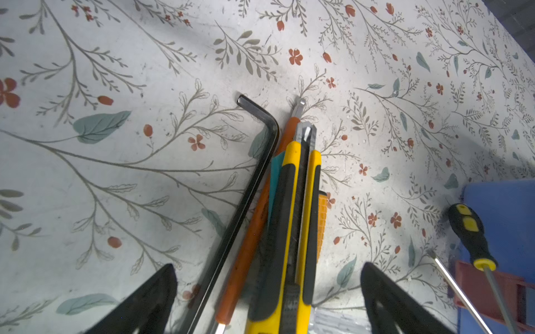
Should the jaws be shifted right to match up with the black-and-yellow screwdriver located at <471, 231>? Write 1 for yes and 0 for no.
1
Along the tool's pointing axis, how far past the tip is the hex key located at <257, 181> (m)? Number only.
0.073
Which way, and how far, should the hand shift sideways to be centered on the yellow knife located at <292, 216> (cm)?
right by 1.8
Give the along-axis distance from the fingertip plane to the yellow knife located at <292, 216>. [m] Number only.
0.041
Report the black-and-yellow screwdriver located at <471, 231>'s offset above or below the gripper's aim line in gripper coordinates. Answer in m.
down by 0.063
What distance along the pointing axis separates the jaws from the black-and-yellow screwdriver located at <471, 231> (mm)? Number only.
90
